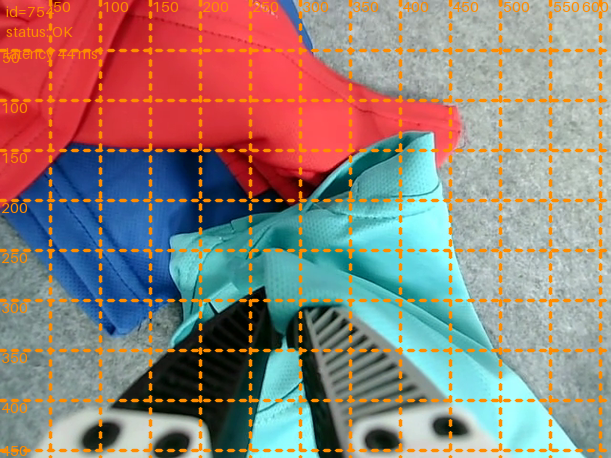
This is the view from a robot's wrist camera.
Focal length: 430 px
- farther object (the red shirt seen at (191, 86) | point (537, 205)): point (537, 205)
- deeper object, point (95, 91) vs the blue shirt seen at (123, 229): the blue shirt seen at (123, 229)
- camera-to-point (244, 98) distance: 15.7 cm
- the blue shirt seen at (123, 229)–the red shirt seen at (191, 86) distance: 6.6 cm
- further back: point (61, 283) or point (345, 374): point (61, 283)
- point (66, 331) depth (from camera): 17.1 cm
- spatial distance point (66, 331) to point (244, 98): 11.4 cm
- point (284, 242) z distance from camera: 16.7 cm
